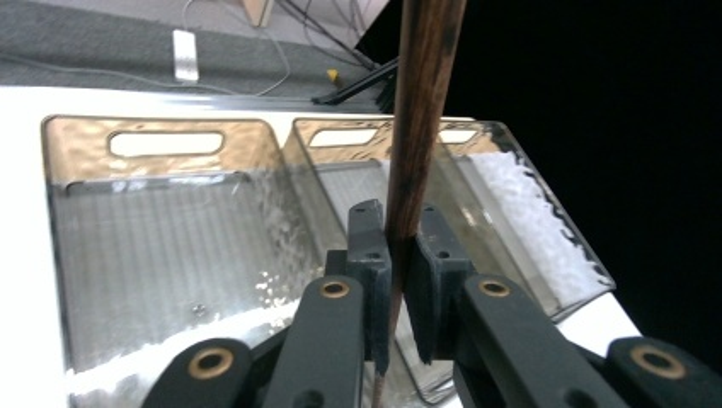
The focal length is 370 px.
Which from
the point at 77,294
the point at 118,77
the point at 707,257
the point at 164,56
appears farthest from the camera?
the point at 164,56

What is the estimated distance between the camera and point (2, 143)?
10.89 inches

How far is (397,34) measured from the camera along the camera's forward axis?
1468 millimetres

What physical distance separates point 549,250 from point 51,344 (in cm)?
51.8

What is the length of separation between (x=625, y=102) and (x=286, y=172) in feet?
3.603

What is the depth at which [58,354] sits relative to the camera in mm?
228

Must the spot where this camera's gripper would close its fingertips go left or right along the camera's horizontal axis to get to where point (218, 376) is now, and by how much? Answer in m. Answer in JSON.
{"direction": "left", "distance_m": 0.030}

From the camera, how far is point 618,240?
107.7cm

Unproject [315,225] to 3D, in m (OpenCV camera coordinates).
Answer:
(-0.039, 0.018, 0.326)

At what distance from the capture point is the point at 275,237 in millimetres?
334

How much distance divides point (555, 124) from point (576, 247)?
832 mm

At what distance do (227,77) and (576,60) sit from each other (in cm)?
114.8

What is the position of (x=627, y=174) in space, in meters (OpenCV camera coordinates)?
(0.757, -0.086, 1.040)

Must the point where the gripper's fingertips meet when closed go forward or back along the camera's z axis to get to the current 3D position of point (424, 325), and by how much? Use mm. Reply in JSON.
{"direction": "back", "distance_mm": 30}

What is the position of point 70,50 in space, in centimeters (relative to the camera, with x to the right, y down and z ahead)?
(-86.9, -46.3, 109.7)

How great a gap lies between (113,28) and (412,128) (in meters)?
1.529

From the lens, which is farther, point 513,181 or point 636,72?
point 636,72

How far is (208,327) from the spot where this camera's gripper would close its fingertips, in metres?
0.223

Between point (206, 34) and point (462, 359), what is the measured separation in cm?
161.7

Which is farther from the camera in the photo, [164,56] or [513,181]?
[164,56]

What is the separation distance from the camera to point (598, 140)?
1081 mm

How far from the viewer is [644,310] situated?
3.441 feet

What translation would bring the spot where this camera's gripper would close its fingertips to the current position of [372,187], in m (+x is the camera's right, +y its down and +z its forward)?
(0.004, -0.027, 0.329)

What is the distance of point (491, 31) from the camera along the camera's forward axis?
126.1 centimetres

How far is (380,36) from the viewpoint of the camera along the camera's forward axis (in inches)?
59.64

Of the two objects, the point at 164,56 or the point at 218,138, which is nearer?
the point at 218,138

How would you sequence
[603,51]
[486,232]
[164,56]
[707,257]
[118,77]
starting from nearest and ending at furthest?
[486,232], [707,257], [603,51], [118,77], [164,56]
